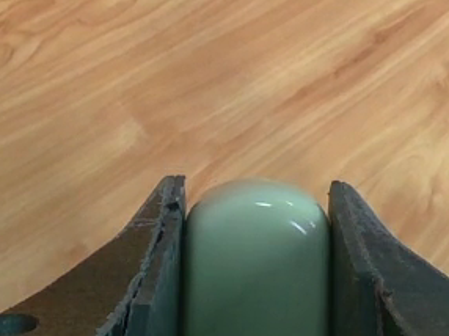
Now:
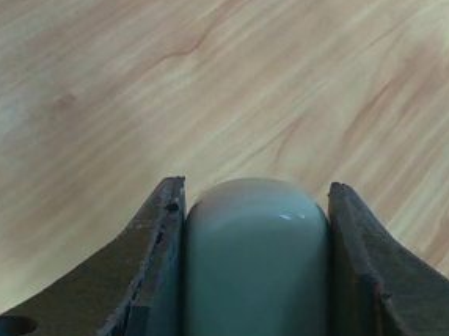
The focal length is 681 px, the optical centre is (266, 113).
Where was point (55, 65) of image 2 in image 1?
[68, 220]
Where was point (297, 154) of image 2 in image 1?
hidden
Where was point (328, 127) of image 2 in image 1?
hidden
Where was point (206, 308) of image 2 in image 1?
moved
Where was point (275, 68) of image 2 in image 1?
hidden
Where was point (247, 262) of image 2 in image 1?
moved
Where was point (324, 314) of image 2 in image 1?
moved
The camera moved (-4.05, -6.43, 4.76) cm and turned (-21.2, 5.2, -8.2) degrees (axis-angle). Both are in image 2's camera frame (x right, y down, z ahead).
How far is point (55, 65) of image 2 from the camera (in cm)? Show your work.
Match in image 1: (68, 220)
Lens distortion: small
Without the rotation = (68, 220) rotated by (21.2, -5.2, 8.2) degrees = (-1, -71)
Shift in y = -71 - 65 = -136 px
Pixels from centre = -71 - 113 = -184 px
Depth = (focal length × move down - pixels from centre × move ahead) / shift = (681 × (-6.43) - (-184) × 4.76) / (-136) = (-4378.83 - (-875.84)) / (-136) = -3502.99 / (-136) = 25.8 cm
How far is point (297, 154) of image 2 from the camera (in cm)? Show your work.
Match in image 1: hidden, so can't triangulate
Depth by eye ≈ 33.1 cm
